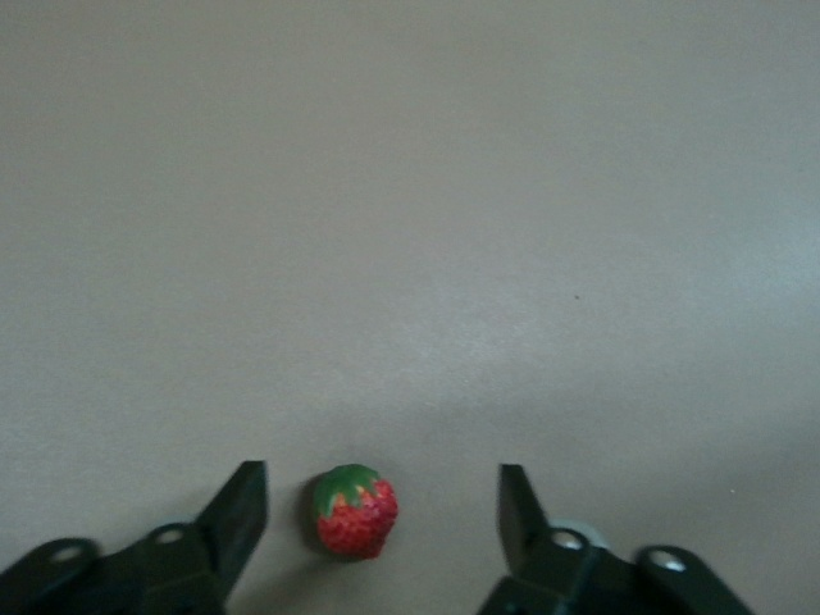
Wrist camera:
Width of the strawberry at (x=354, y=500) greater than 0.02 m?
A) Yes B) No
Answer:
A
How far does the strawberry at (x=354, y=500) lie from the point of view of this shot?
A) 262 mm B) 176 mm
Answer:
B
